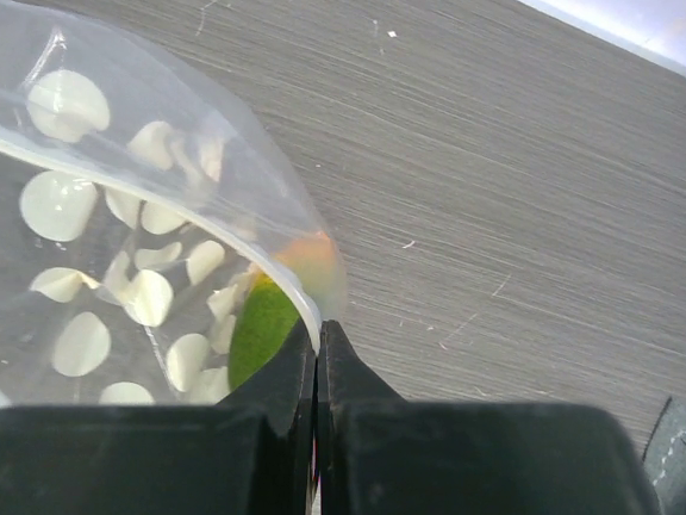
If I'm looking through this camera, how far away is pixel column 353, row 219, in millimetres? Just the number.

396

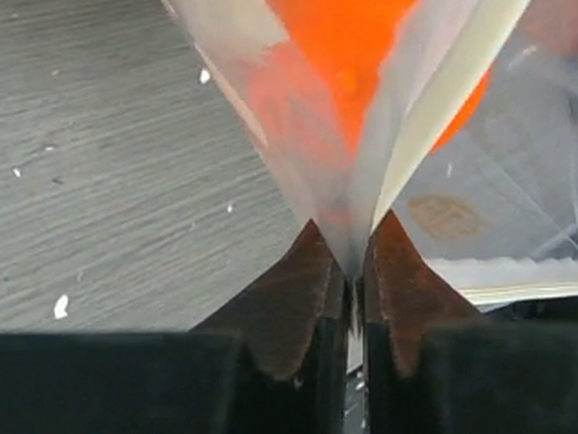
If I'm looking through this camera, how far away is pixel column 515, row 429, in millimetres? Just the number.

32

